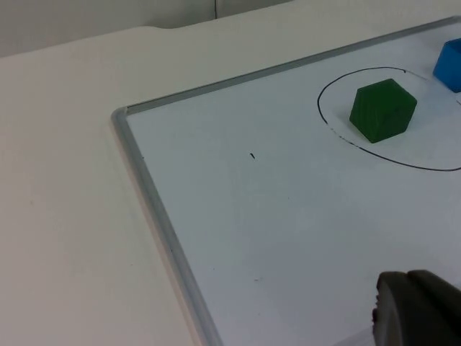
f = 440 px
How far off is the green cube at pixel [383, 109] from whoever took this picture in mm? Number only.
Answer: 501
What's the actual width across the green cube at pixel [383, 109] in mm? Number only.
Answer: 78
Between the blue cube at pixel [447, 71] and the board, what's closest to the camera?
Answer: board
